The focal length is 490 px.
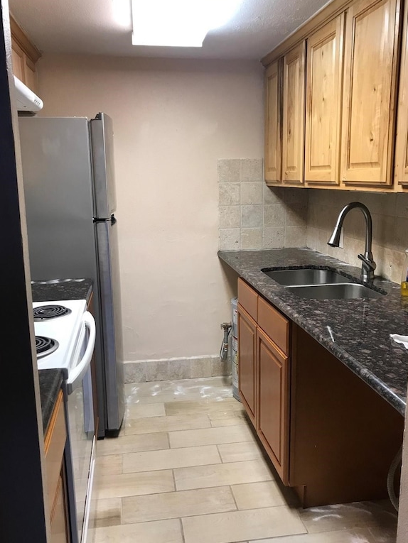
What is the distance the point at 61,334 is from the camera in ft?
5.66

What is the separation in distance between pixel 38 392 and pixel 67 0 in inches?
77.2

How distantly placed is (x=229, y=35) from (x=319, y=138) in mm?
799

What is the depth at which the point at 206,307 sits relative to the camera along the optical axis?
353 centimetres

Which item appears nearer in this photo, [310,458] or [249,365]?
[310,458]

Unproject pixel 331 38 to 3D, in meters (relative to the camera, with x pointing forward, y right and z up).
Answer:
(2.27, 0.59, 1.08)

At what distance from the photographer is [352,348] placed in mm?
1467

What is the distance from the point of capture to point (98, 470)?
96.2 inches

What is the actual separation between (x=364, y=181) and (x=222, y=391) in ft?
6.14

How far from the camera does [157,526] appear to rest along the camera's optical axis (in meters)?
2.04

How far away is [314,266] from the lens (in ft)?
9.35

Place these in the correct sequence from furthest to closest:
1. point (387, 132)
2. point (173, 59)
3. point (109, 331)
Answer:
point (173, 59)
point (109, 331)
point (387, 132)

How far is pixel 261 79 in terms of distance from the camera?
10.8ft

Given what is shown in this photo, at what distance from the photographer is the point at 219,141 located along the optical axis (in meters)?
3.34

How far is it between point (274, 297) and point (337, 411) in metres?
0.56

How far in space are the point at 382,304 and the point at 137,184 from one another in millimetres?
1918

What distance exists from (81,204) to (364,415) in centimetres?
171

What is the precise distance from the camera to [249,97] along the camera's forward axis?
3310mm

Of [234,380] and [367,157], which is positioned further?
[234,380]

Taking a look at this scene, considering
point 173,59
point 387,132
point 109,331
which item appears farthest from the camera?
point 173,59

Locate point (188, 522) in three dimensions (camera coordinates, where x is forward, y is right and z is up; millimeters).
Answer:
(2068, -66, -1076)

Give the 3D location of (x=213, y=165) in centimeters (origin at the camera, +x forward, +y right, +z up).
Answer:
(336, 7, 74)

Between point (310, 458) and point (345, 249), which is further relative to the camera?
point (345, 249)
